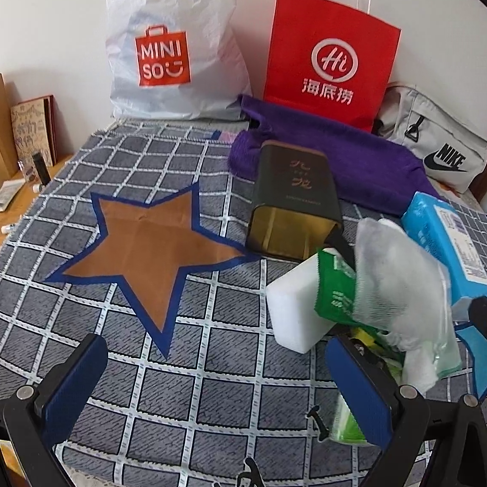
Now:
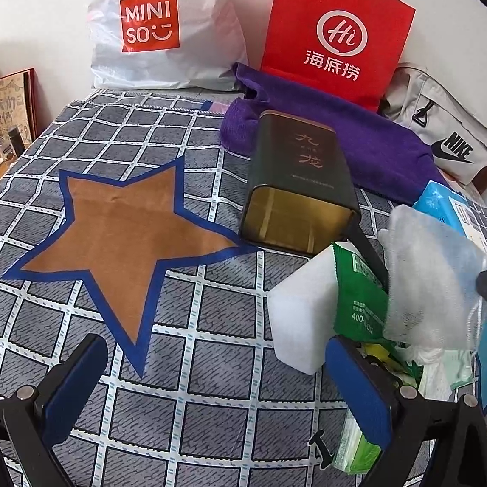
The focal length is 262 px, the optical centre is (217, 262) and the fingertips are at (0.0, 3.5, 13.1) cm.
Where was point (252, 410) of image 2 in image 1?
[257, 385]
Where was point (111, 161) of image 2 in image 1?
[136, 185]
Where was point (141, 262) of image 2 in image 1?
[166, 268]
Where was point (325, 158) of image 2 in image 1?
[314, 180]
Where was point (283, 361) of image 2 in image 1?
[282, 345]
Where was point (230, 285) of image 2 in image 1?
[238, 286]
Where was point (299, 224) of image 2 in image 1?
[296, 236]
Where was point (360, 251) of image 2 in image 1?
[342, 255]
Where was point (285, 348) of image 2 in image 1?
[282, 333]
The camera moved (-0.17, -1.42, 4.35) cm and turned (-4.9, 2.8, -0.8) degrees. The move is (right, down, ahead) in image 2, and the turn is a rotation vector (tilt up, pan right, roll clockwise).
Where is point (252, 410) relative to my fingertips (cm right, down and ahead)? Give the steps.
Match in image 1: (257, 385)
Lens distortion: too large to triangulate
Estimated depth ≈ 13.9 cm
Right of the camera ≈ 2.1 cm
Down from the camera ≈ 9.0 cm
Offset = (right, down, depth) - fingertips = (2.1, 9.0, 13.9) - (0.0, 3.5, 13.1) = (2.1, 5.5, 0.8) cm
Would the fingertips close on that exact spot? no
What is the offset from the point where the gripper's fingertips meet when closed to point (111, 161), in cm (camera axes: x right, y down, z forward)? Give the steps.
Match in image 1: (136, 185)
Lens distortion: too large to triangulate
Estimated depth ≈ 23.7 cm
Right of the camera ≈ -10.8 cm
Down from the camera ≈ -10.3 cm
Offset = (right, down, depth) - fingertips = (-10.8, -10.3, 23.7) - (0.0, 3.5, 13.1) = (-10.8, -13.8, 10.6) cm
Would the fingertips close on that exact spot? no
